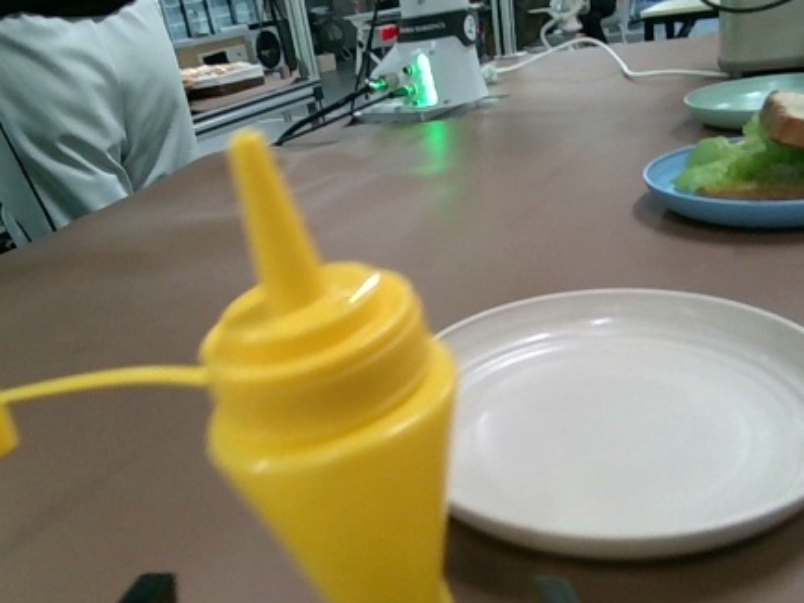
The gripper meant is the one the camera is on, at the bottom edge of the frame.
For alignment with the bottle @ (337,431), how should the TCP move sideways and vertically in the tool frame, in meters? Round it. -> The offset is 0.00 meters to the left and 0.05 meters up.
